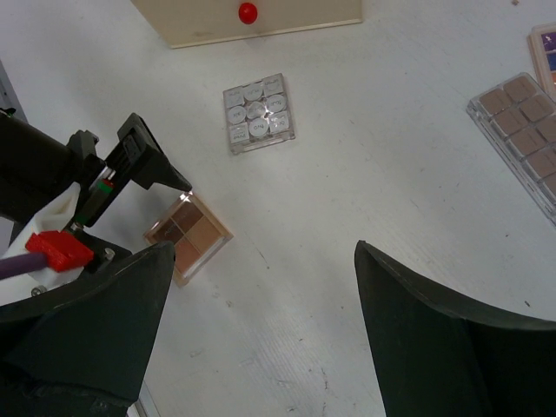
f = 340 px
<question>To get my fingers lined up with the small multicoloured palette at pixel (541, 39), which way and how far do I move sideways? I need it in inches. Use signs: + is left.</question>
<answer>-9.1</answer>
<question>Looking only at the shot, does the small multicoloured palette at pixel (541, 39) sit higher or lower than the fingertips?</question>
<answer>higher</answer>
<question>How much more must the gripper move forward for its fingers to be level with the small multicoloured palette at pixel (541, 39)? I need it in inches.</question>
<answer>8.6</answer>
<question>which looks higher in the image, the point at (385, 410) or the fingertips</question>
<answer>the fingertips</answer>
